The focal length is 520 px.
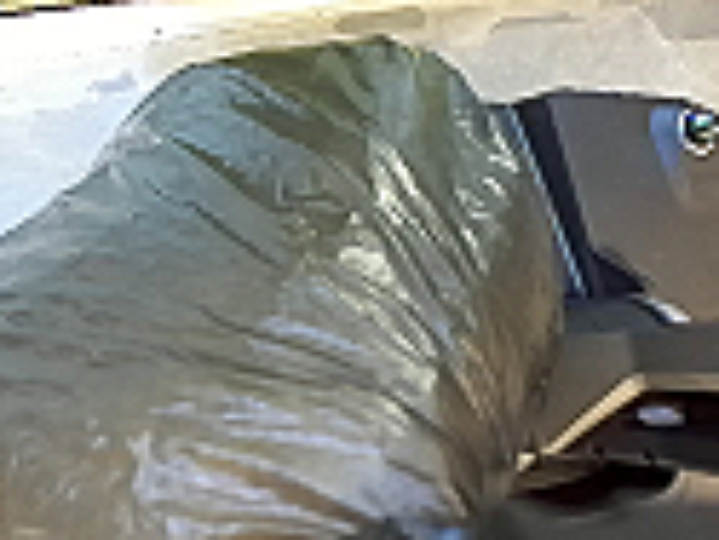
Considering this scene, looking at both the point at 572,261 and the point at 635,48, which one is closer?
the point at 572,261

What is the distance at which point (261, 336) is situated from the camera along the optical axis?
13.8 cm

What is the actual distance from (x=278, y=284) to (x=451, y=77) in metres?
0.124

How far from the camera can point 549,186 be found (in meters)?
0.545

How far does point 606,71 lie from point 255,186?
3.626ft

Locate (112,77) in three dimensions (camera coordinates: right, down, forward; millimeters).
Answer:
(-358, -279, 738)

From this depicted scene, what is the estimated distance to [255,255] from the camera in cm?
15.4

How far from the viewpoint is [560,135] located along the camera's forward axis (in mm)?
548

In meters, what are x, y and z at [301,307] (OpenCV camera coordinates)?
(-0.016, 0.010, 0.143)

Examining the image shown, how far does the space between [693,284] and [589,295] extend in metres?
0.151

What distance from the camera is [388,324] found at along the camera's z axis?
144mm

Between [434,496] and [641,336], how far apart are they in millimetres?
160

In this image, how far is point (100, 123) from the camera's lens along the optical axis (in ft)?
2.370

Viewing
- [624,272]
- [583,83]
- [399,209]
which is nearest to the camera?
[399,209]

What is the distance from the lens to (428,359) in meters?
0.143

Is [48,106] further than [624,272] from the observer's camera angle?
Yes

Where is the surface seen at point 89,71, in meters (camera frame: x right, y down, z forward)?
(-0.389, -0.286, 0.731)

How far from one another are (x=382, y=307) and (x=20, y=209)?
2.319 ft

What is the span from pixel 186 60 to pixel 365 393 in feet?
2.516

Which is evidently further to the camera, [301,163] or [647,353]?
[647,353]

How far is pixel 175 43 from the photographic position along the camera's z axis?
770 millimetres

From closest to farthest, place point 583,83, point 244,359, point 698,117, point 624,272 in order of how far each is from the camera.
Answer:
point 244,359
point 624,272
point 698,117
point 583,83

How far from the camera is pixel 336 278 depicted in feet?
0.487
